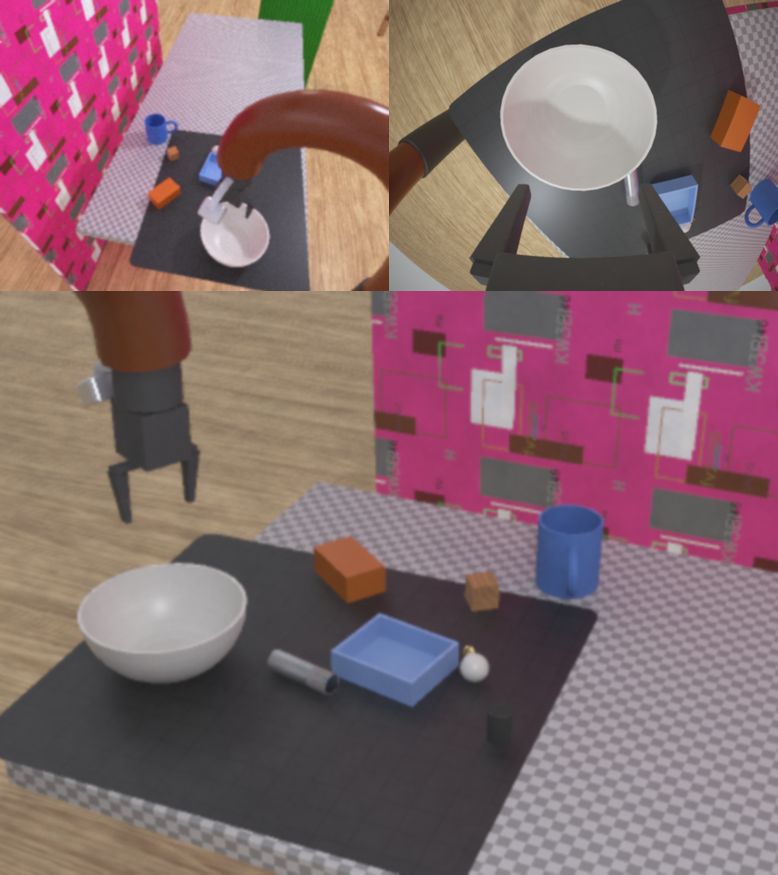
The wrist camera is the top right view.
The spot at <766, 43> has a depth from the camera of 180 millimetres.
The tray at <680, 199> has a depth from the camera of 313 millimetres.
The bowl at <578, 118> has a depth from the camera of 251 millimetres.
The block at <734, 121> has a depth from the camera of 212 millimetres.
